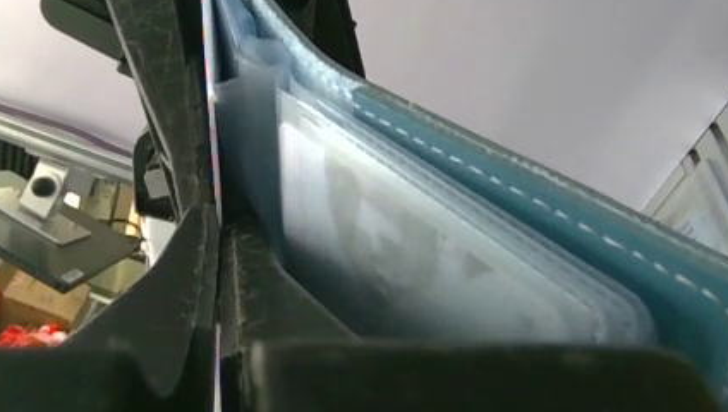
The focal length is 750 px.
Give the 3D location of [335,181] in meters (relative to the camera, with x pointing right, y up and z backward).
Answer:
(-0.005, 0.004, -0.116)

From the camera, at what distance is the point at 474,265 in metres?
0.098

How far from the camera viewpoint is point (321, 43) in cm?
21.8

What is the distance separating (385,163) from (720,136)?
640 millimetres

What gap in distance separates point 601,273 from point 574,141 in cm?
65.1

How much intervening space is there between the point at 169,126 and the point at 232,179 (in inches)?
2.23

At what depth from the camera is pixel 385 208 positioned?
108 millimetres

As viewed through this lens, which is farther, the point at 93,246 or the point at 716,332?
the point at 93,246

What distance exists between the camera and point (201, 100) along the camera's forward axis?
0.614 ft

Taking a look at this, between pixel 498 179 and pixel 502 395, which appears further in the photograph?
pixel 498 179

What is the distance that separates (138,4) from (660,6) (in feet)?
1.761

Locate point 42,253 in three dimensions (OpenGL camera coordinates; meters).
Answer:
(-0.313, -0.048, -0.690)

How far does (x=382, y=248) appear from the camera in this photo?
0.362 feet

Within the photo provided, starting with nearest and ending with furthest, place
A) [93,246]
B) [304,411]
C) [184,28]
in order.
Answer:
1. [304,411]
2. [184,28]
3. [93,246]

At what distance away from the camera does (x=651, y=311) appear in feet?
0.287

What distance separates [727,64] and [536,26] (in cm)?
15.4

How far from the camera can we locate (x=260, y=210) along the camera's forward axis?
5.21 inches

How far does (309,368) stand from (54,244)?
2.505 feet

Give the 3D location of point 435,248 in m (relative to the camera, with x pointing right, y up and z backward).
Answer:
(0.009, -0.005, -0.103)

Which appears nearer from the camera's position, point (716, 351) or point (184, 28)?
point (716, 351)

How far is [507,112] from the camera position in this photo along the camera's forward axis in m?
0.704

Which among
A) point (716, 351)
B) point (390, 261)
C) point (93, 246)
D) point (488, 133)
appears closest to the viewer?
point (716, 351)

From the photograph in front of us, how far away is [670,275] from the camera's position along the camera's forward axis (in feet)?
0.280
